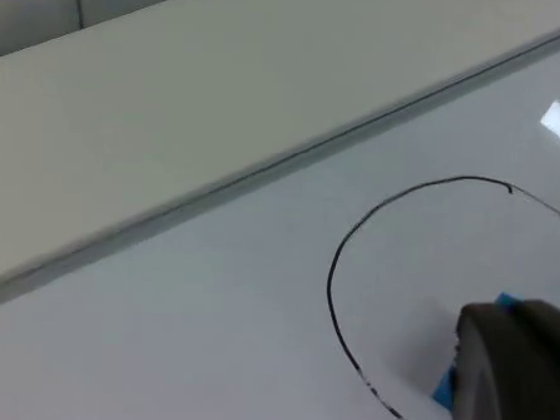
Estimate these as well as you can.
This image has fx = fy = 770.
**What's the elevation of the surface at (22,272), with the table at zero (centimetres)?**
0.0 cm

